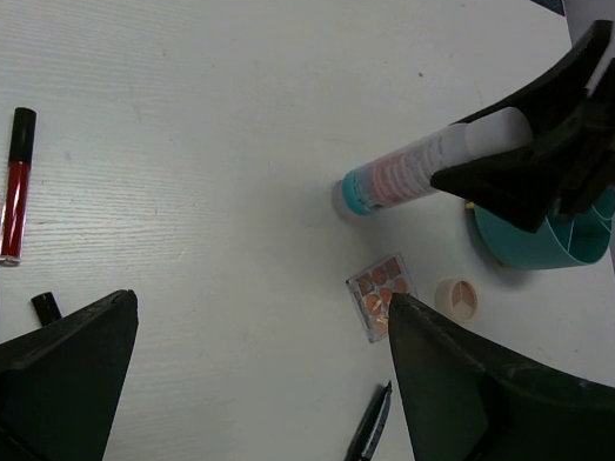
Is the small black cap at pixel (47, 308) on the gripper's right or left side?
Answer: left
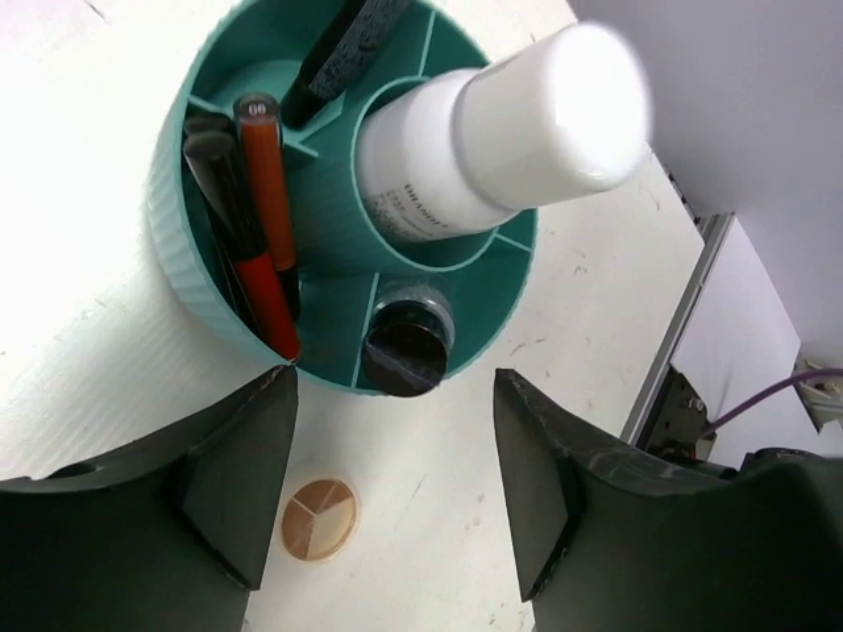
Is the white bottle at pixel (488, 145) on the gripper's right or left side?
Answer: right
